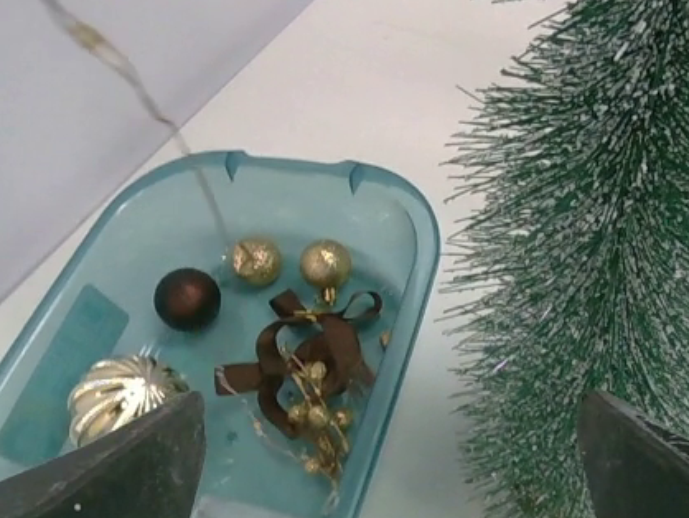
Sweeping the tree away from the brown ball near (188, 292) means moving it which way in the image, left or right? Format: JSON
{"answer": "right"}
Suppose the robot picks up the tree, then the brown ball. Which way does its hand move between the picks, left or right? Format: JSON
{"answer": "left"}
